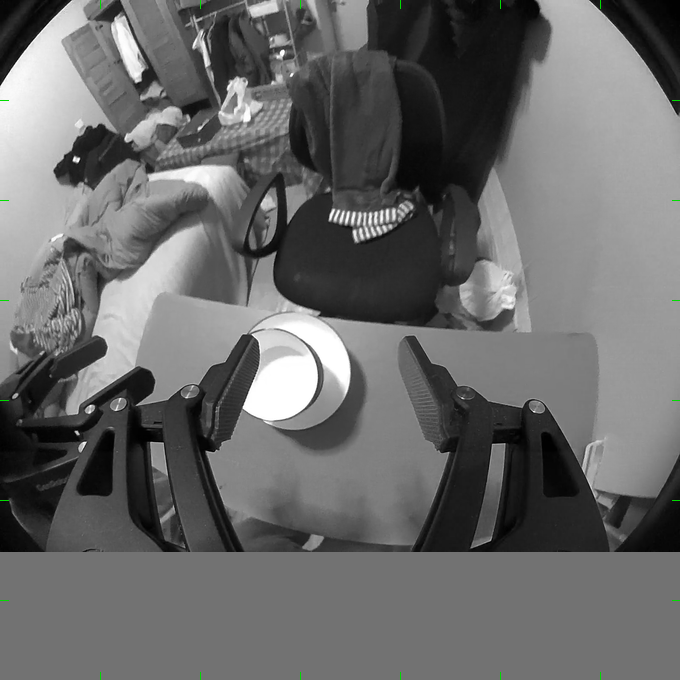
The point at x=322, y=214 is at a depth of 31.6 inches.
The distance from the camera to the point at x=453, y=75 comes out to 22.6 inches.
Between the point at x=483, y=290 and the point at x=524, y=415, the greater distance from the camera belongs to the point at x=483, y=290.
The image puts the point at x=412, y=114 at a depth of 21.6 inches.
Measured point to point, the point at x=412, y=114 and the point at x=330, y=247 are 17.1 inches apart.
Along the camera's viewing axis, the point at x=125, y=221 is 30.8 inches out.
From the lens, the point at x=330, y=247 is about 29.4 inches away.
